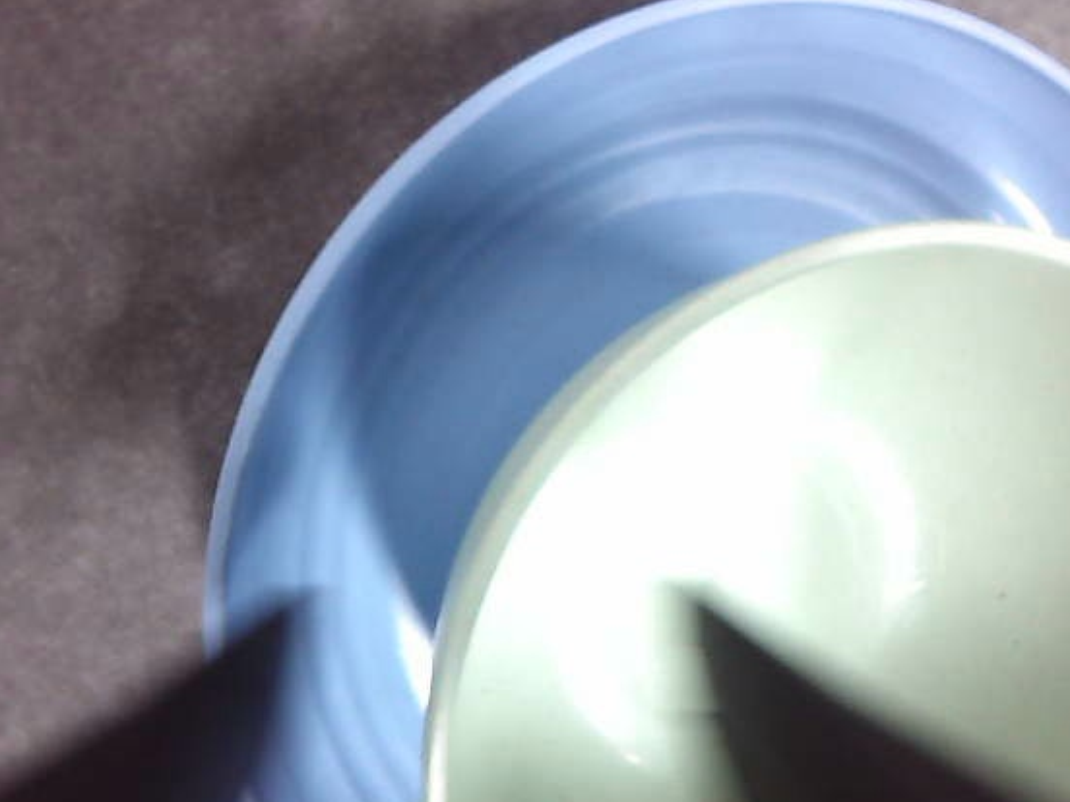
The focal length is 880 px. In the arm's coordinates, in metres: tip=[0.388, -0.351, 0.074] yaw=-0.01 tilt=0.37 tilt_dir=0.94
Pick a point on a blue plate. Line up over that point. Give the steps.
Blue plate: pixel (710, 132)
Where the gripper would land: (455, 545)
Error right in the image ≈ 0.046 m
Error up in the image ≈ 0.074 m
Image right, in the arm's axes = (cos(yaw), sin(yaw)) = (cos(-0.01), sin(-0.01)) = (1.000, -0.010)
Image up, in the arm's axes = (-sin(yaw), cos(yaw)) = (0.010, 1.000)
Move = error right · image right + error up · image up = 0.046 · (1.000, -0.010) + 0.074 · (0.010, 1.000) = (0.047, 0.074) m
Goal = tip + move = (0.388, -0.351) + (0.047, 0.074) = (0.435, -0.277) m
Distance to move = √(0.047² + 0.074²) = 0.088 m
Lined up before the move (within 0.02 m)? 0.088 ≥ 0.02, so no
